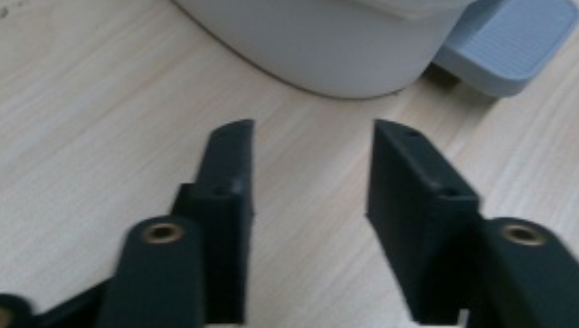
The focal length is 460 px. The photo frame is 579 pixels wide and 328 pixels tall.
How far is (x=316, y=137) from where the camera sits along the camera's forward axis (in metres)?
0.187

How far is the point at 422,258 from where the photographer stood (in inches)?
3.14

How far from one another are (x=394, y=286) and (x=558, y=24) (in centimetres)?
13.0

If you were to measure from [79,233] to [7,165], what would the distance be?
39 mm

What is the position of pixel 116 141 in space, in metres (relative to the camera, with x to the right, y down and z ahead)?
(-0.066, -0.008, 0.172)

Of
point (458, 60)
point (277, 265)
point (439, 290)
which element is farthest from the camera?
point (458, 60)

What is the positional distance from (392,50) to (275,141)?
2.22 inches

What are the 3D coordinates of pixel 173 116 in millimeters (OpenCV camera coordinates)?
(-46, -19, 182)

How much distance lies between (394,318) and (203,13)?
0.140 meters

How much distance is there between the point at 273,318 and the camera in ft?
0.496

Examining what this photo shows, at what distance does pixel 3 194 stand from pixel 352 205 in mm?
123

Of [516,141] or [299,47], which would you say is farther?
[516,141]

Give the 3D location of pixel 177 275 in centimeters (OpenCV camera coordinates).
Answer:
(-1.5, 1.5, 6.3)

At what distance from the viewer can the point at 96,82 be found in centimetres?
18.4

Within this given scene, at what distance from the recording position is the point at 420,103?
0.203 meters

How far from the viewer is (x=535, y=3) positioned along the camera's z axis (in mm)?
198

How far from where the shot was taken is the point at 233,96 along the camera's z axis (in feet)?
0.624

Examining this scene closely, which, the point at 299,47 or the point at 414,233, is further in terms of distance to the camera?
the point at 299,47

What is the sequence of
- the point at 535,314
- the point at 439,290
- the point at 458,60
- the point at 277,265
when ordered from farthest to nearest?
the point at 458,60 → the point at 277,265 → the point at 439,290 → the point at 535,314

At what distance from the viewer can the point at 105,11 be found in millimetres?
203

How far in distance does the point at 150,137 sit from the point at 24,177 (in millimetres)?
46

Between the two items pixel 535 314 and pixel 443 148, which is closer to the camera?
pixel 535 314

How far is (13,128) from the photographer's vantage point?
169 mm
